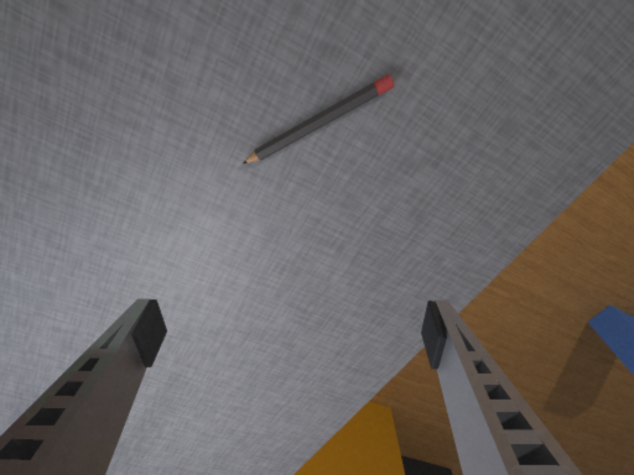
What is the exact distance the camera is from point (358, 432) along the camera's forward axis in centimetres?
179.9

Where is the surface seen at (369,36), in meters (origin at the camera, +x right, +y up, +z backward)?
(0.037, 0.142, -0.268)

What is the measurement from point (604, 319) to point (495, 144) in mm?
1791

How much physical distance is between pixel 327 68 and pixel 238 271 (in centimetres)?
20.6

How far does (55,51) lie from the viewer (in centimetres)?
26.6

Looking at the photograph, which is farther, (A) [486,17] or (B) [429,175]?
(B) [429,175]

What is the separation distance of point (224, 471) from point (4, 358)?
1.163 feet

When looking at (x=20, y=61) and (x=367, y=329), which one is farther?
(x=367, y=329)

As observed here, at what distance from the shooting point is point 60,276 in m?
0.374

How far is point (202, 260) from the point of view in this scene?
37.0 cm

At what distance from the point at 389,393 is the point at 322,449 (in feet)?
1.616

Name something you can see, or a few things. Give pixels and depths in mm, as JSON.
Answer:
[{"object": "pencil", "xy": [322, 119], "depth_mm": 289}]

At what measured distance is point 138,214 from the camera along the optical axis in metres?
0.340

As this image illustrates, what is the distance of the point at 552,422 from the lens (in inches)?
85.61

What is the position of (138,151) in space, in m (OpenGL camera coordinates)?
(-0.145, 0.070, -0.308)

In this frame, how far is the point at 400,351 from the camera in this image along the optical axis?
0.456 meters

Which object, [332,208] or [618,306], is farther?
[618,306]

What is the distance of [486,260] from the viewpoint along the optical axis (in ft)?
1.258
